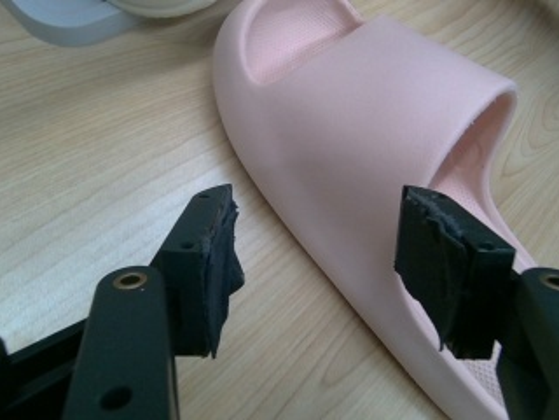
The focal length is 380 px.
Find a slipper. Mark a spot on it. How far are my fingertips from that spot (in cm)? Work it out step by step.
Where the fingertips would meet: at (313, 216), depth ≈ 11.2 cm
Slipper: at (362, 114), depth ≈ 14.8 cm
Forward = object depth - fingertip depth = 14.8 - 11.2 = 3.6 cm
Right of the fingertips ≈ 2.2 cm
Down from the fingertips ≈ -3.9 cm
Total distance = sqrt(forward^2 + right^2 + down^2) = sqrt(3.6^2 + 2.2^2 + (-3.9)^2) = 5.7 cm
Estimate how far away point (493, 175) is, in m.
0.25
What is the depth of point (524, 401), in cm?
6.8
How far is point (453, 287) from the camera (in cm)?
8.0
